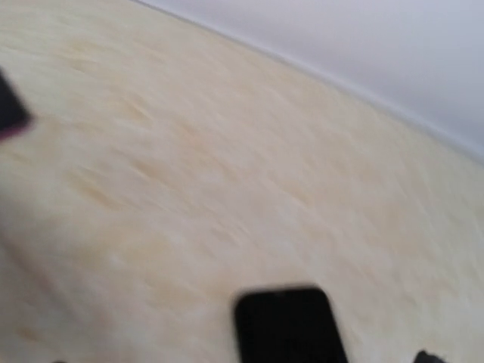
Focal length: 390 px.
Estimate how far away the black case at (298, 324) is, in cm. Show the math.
Actual size ≈ 7.7 cm
Opposite edges: (234, 324), (336, 324)
Size in the image = 336 - 234 = 102 px
Depth = focal length × actual size / size in the image = 390 × 7.7 / 102 = 29.4 cm
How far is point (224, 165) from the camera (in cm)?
38.0
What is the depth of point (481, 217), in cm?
39.4
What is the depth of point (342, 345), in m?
0.267
